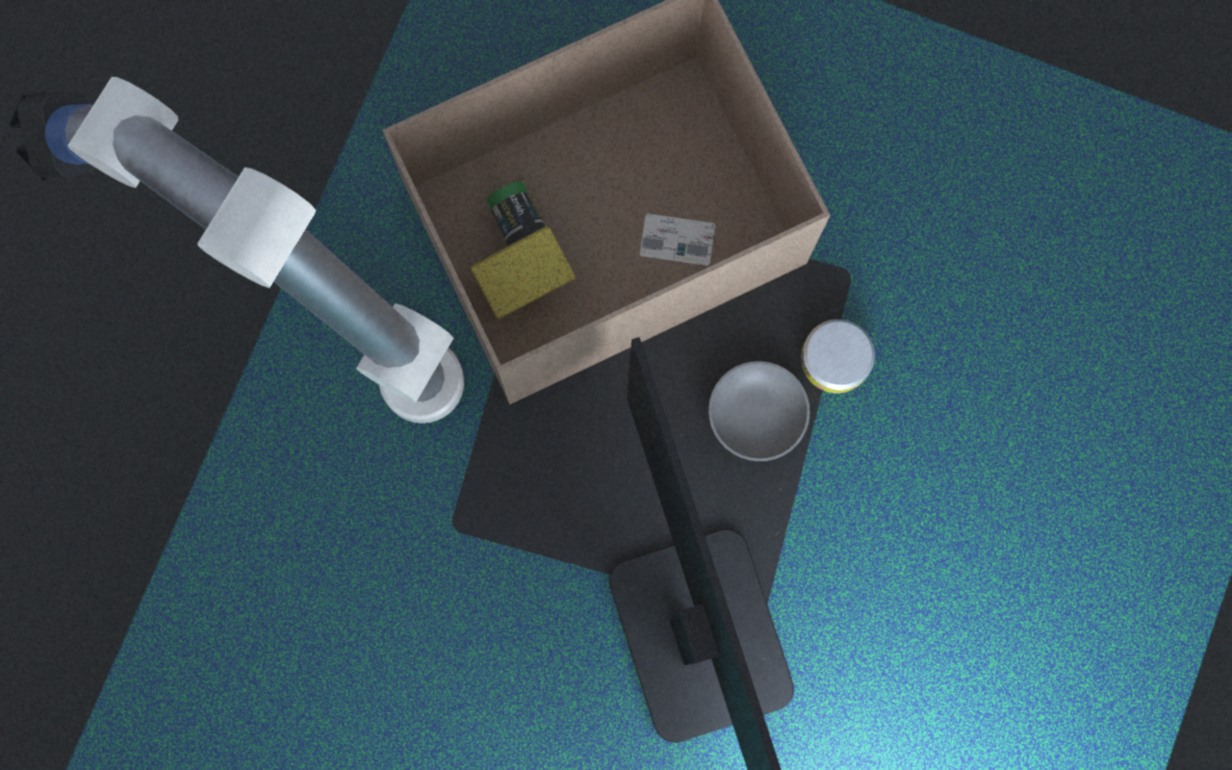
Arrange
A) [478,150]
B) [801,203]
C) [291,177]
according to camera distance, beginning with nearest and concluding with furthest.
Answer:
[801,203] < [478,150] < [291,177]

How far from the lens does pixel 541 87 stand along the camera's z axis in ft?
6.392

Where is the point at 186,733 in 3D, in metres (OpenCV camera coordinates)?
(-0.499, 0.405, 1.964)

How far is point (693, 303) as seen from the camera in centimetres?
196.6

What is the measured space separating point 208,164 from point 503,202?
50.4cm

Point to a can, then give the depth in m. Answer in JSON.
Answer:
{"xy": [837, 356], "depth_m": 2.008}

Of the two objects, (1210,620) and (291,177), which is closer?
(1210,620)

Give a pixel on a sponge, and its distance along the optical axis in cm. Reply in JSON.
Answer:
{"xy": [523, 271], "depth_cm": 196.9}

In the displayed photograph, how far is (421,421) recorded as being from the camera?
200.8cm

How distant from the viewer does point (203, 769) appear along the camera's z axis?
1.957 m

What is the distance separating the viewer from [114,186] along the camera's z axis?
2.773m

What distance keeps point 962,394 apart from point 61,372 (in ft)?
4.845

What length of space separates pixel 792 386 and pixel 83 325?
129.2cm

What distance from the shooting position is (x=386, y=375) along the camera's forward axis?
71.16 inches

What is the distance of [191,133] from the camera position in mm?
2789

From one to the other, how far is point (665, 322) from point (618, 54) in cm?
31.8

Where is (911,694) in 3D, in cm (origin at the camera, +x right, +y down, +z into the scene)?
(34.5, 36.2, 197.7)

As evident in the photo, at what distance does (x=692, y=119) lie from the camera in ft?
6.857

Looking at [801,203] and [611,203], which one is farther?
[611,203]
